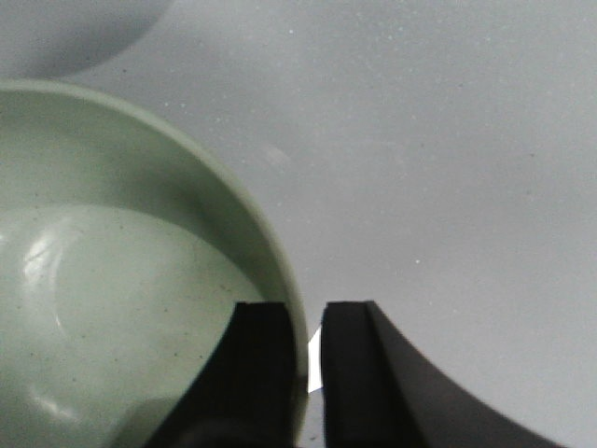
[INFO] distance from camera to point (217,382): 82 mm.
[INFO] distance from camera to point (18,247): 147 mm.
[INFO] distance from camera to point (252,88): 156 mm.
